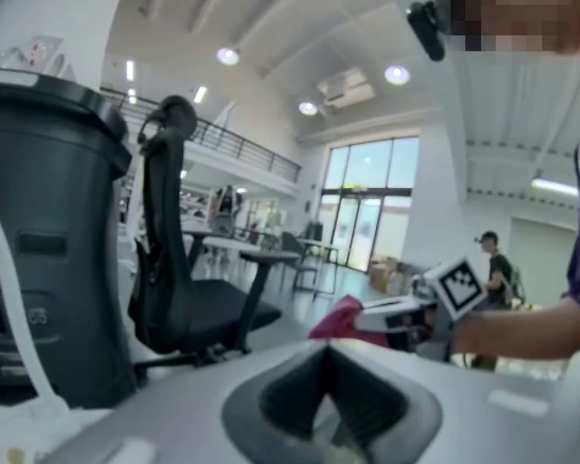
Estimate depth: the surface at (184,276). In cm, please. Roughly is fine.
About 51 cm.
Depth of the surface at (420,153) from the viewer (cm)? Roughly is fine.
Roughly 371 cm.
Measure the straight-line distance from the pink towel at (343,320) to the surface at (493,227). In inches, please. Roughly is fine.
It's about 180 in.
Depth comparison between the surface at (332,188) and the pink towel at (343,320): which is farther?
The surface at (332,188) is more distant.
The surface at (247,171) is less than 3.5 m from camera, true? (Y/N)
N
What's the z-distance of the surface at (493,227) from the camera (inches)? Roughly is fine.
Approximately 94 in.
